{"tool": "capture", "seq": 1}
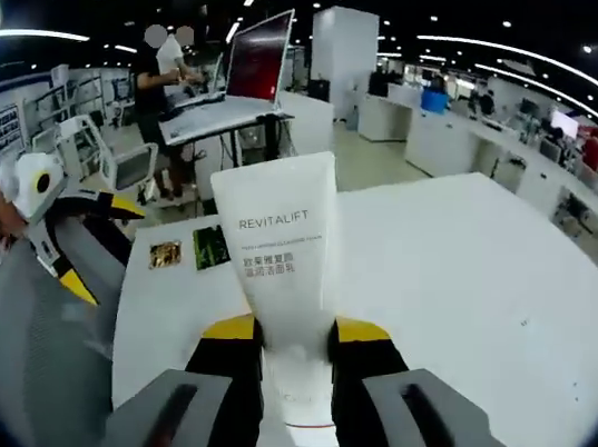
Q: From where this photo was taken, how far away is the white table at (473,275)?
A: Approx. 33.9cm
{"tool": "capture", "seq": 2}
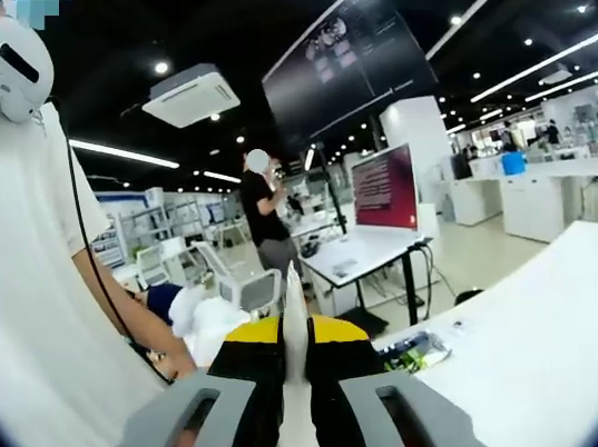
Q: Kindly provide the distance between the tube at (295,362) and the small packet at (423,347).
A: Approx. 43.2cm
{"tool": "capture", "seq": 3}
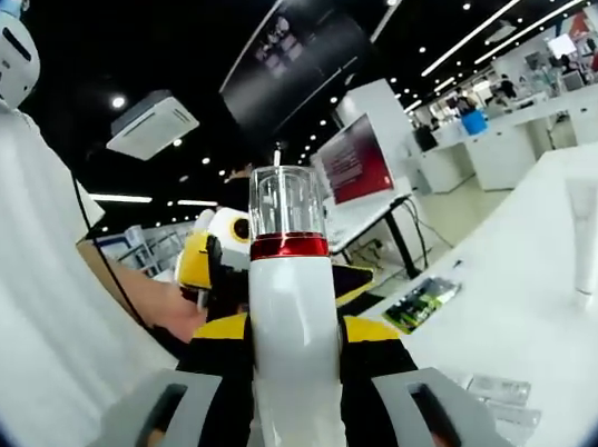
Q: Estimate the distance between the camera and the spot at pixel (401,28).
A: Approx. 253.8cm
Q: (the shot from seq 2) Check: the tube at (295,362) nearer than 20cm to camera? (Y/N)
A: Y
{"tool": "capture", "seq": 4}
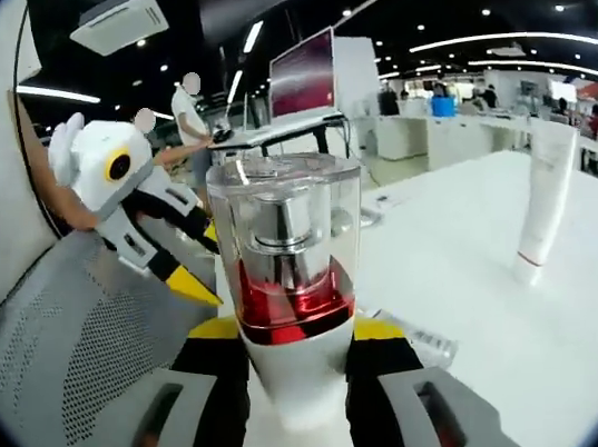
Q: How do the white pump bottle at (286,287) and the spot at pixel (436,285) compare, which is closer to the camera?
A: The white pump bottle at (286,287)
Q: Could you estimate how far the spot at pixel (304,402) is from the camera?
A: Approx. 8.5cm
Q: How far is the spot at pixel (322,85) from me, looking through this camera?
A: Approx. 52.3cm
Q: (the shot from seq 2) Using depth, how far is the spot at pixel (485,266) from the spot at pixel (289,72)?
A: Approx. 239.6cm
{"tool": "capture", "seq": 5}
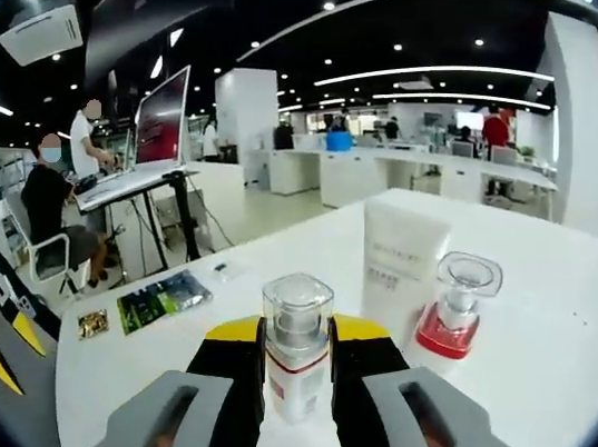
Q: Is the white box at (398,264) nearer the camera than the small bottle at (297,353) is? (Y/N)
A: N
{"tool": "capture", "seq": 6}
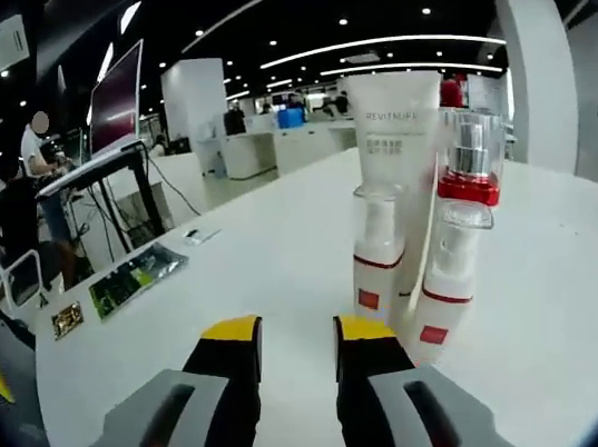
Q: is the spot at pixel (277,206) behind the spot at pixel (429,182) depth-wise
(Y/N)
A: Y
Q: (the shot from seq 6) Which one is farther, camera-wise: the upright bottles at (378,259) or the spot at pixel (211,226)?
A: The spot at pixel (211,226)
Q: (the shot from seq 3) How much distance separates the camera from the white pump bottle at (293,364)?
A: Approx. 8.4cm
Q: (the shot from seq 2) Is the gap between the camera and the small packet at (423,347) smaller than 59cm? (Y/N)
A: Y
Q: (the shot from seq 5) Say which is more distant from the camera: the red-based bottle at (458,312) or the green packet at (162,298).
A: The green packet
